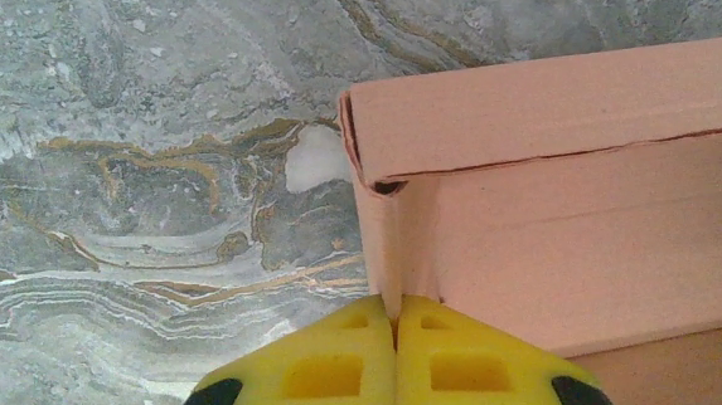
Query: How far are you from the box near (586, 203)? Measure from the fingertips. Tell me briefly.
Result: 7.0cm in a straight line.
